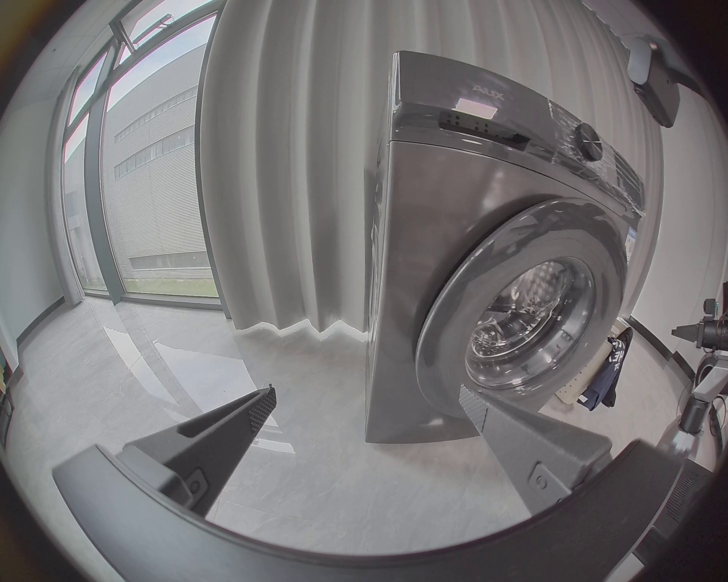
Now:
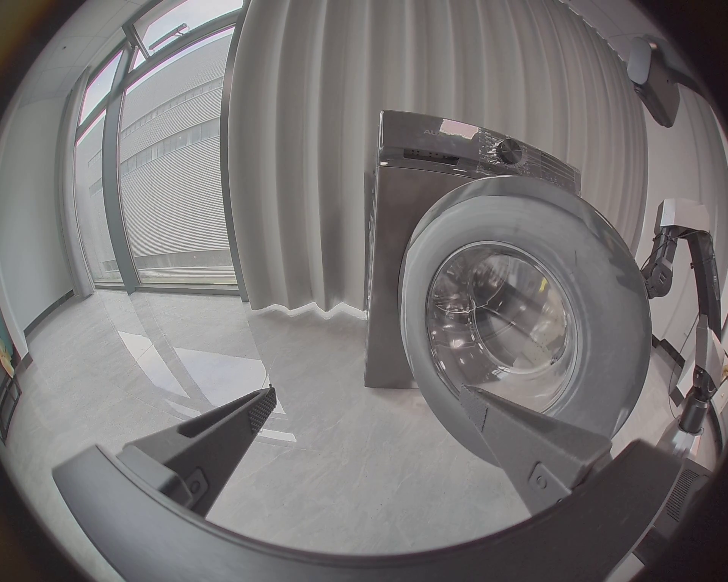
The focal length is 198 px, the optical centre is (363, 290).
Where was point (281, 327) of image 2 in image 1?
[267, 353]
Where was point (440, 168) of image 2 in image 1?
[495, 151]
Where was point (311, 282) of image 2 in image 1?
[302, 297]
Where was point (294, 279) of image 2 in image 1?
[281, 296]
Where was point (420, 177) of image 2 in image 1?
[467, 165]
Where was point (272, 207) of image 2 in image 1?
[252, 211]
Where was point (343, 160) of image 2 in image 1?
[339, 150]
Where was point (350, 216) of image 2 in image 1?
[348, 222]
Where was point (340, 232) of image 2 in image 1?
[336, 240]
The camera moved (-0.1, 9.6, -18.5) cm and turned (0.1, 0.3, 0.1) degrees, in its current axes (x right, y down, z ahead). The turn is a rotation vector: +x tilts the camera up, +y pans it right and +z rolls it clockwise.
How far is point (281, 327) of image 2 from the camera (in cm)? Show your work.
Same point in image 1: (267, 353)
Lens distortion: too large to triangulate
Depth ≈ 101.9 cm
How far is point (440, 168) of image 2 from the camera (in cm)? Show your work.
Same point in image 1: (495, 151)
Lens distortion: too large to triangulate
Depth ≈ 36.2 cm
